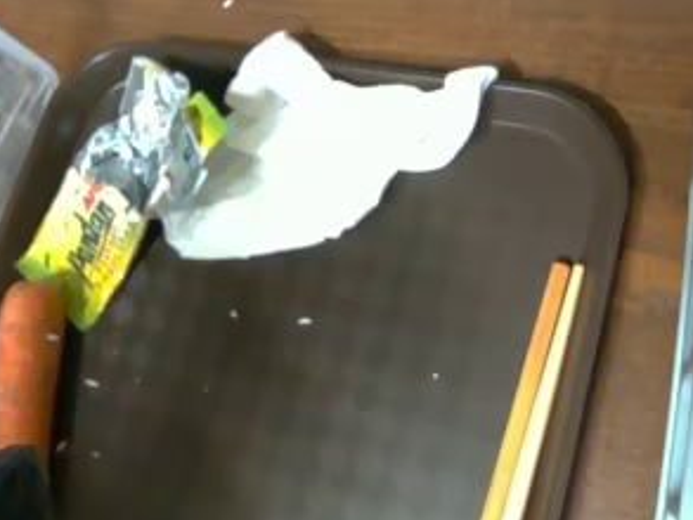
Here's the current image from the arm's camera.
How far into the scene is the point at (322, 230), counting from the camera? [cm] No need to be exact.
About 34 centimetres
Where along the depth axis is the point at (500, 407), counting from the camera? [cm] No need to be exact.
About 30 centimetres
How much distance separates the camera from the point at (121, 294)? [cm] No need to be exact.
About 38 centimetres
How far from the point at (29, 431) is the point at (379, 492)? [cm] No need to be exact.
About 16 centimetres
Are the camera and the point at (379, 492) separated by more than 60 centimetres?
No
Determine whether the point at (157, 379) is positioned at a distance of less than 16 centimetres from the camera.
No
